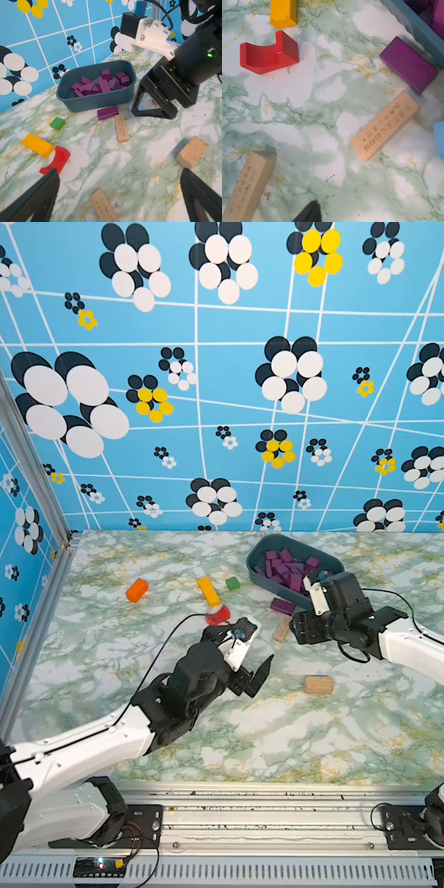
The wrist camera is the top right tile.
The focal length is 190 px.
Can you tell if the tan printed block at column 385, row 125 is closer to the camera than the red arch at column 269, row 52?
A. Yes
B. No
A.
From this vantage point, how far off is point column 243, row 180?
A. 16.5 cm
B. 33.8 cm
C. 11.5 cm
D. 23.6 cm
D.
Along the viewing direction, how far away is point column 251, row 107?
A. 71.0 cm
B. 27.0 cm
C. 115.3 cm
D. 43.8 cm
B.
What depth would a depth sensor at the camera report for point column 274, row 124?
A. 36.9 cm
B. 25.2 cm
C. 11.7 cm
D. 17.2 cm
B.
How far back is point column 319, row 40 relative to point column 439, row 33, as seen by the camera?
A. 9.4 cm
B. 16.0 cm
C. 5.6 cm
A.
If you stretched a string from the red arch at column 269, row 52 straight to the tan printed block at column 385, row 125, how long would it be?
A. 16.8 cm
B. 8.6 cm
A.
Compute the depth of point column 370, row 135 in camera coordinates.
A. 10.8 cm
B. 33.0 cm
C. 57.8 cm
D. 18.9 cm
D.
